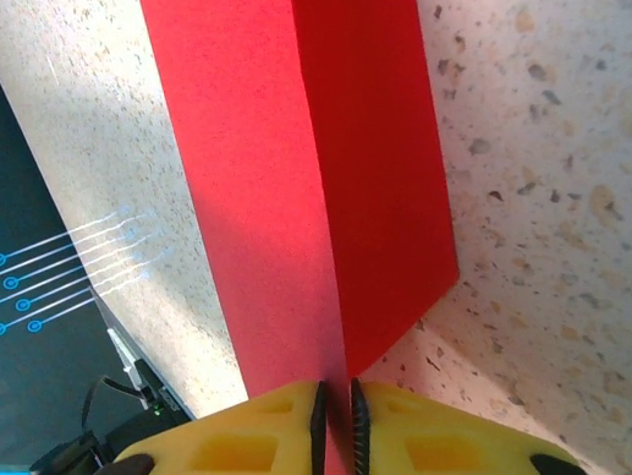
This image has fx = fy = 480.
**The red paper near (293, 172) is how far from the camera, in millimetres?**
75 mm

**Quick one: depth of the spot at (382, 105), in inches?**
2.8 in

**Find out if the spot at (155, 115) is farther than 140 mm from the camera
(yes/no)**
Yes

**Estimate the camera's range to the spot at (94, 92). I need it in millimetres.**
242 mm

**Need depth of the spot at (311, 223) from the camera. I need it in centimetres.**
7.5 cm

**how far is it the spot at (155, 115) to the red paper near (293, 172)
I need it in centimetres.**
13.0 cm

